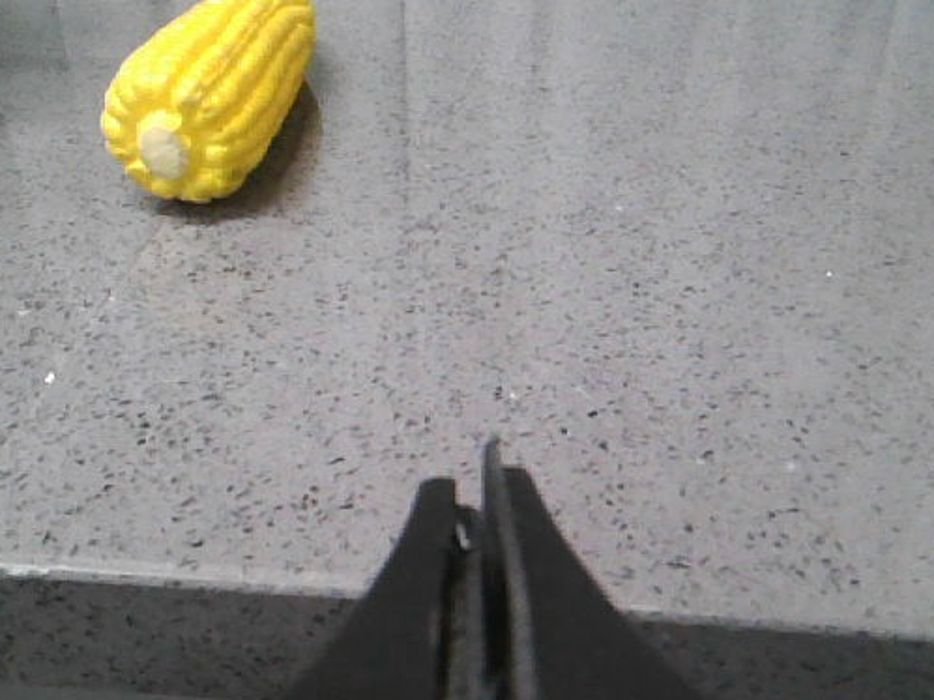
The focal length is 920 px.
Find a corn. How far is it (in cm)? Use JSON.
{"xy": [216, 87], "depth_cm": 28.6}
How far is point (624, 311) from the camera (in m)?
0.26
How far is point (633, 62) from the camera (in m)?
0.44
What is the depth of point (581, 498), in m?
0.20
